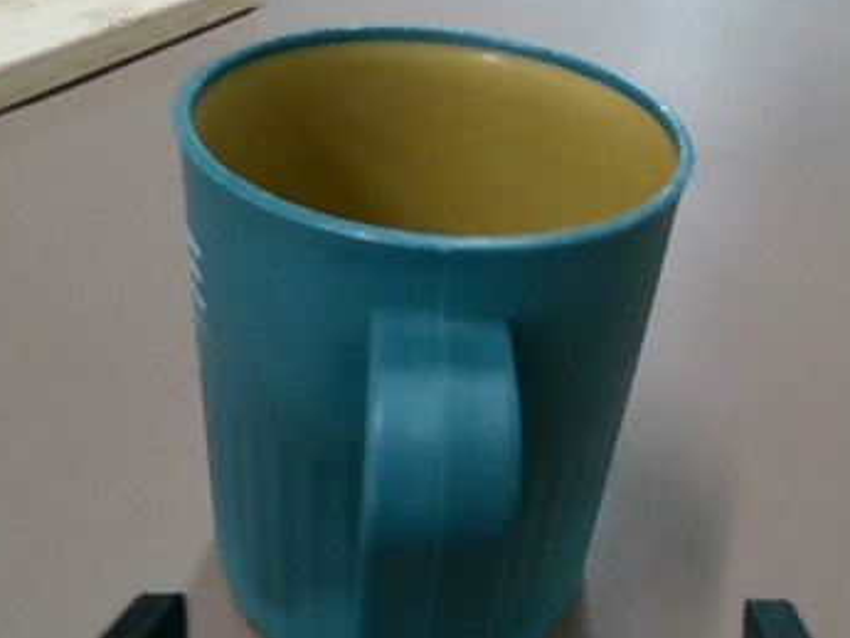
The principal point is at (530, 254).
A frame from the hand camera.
<question>Along the camera's axes (x right, y forward, z up), how many centimetres is the teal-blue cup from the gripper's fingertips in x, in y, and in z? Make each value positive if it lies on that axis's positive side of the fingertips.</question>
<answer>[-0.9, 2.8, 7.0]</answer>
<question>With axes x right, y forward, z up, give the vector in centimetres that goes from the camera to the handle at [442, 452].</question>
<answer>[-1.0, 11.0, -2.3]</answer>
